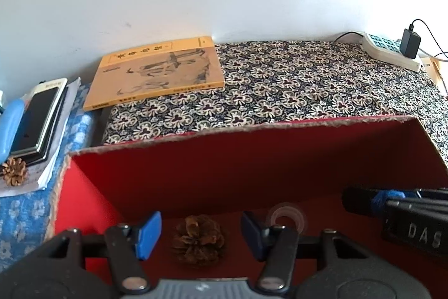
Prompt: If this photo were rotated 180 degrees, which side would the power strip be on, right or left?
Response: left

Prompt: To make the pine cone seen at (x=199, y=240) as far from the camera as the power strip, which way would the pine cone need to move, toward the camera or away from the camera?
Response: away from the camera

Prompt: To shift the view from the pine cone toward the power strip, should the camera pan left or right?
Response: right

